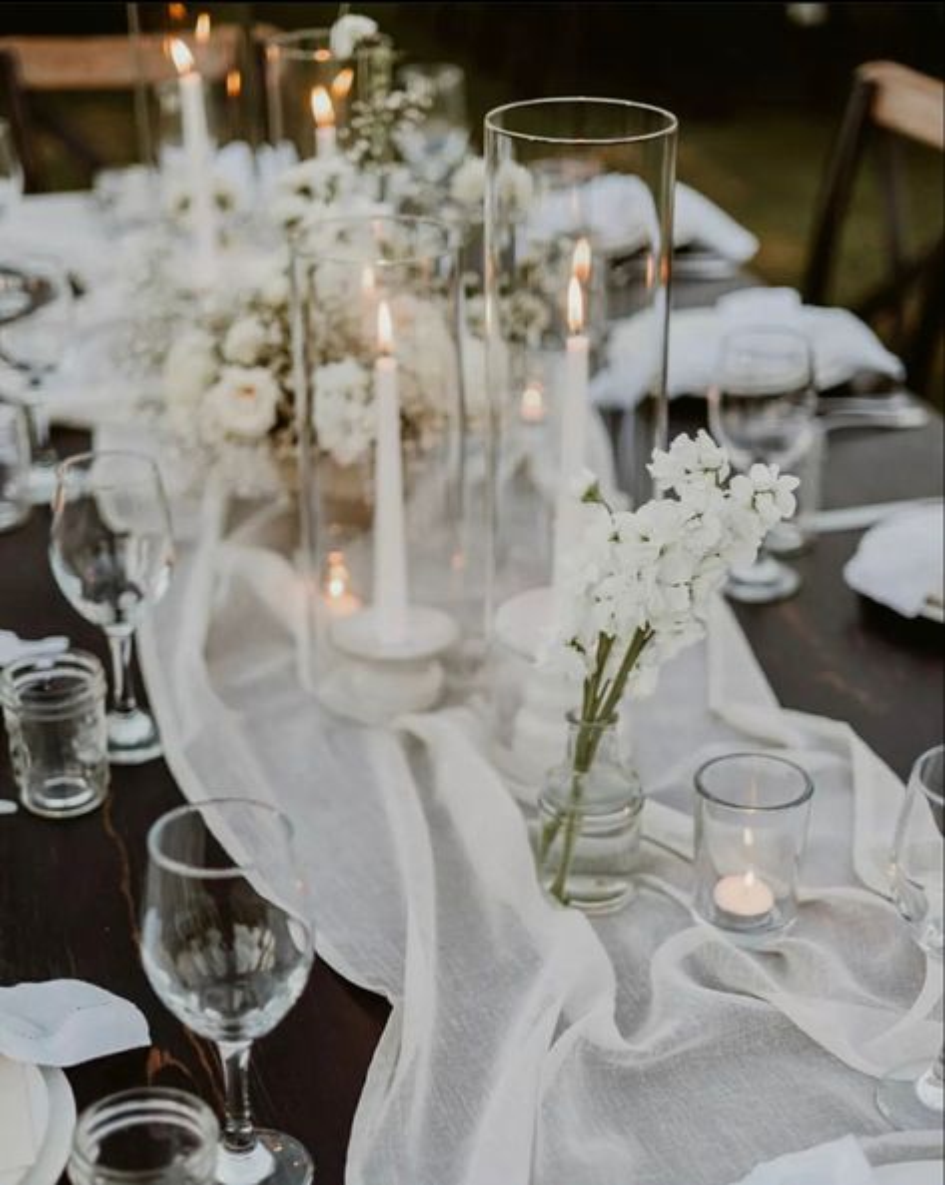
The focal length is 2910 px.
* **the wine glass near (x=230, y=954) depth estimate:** 133 centimetres
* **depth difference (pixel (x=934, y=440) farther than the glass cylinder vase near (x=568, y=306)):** 52 centimetres
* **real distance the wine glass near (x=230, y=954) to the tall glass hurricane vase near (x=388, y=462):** 50 centimetres
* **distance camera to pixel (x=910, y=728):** 174 centimetres
